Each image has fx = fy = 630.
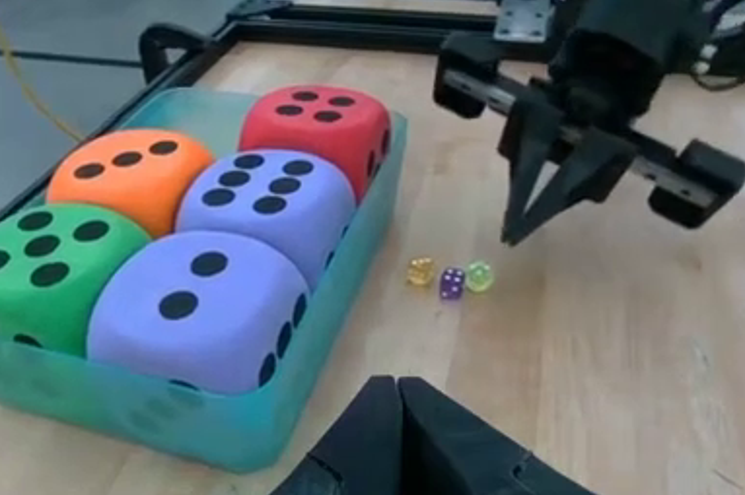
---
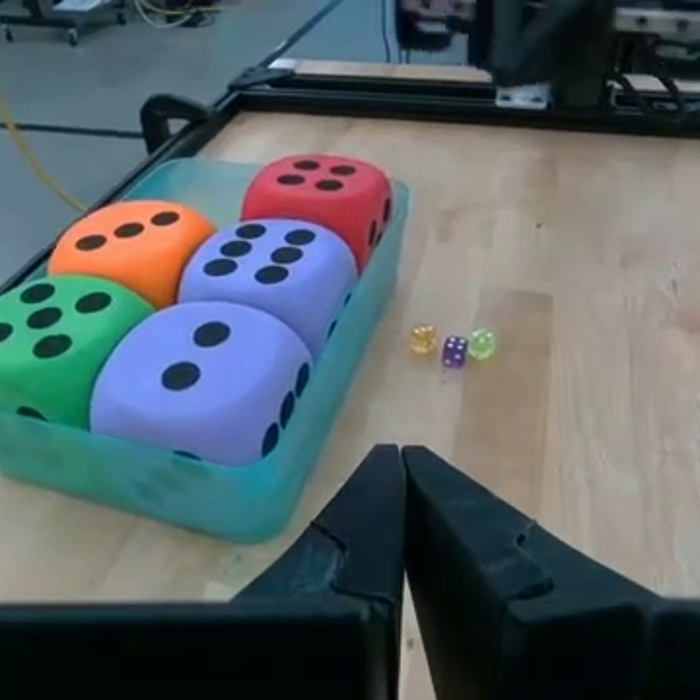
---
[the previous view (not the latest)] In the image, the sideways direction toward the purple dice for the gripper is left.
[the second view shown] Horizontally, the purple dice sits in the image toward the left.
